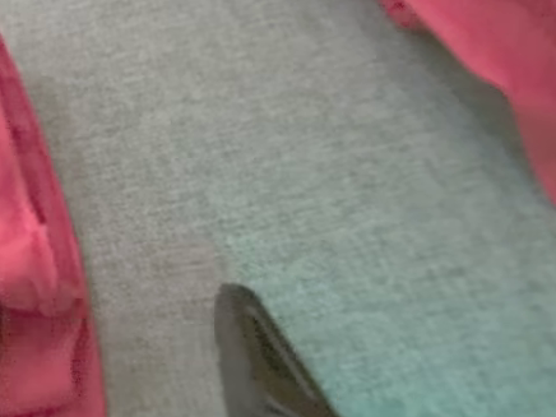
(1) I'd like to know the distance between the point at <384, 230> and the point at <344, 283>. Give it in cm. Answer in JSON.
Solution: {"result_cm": 1.2}
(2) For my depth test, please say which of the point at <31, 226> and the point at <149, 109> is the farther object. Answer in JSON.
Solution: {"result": "point at <149, 109>"}
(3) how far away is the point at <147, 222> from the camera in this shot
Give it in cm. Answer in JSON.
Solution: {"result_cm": 10.8}
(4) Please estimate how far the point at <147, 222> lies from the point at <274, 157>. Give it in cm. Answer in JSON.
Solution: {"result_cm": 2.6}
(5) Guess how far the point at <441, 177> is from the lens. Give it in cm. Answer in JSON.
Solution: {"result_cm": 11.6}
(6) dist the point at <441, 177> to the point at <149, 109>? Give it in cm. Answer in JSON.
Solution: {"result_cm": 5.4}
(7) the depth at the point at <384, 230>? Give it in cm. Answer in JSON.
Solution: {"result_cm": 10.9}
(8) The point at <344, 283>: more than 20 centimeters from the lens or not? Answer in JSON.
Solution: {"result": false}
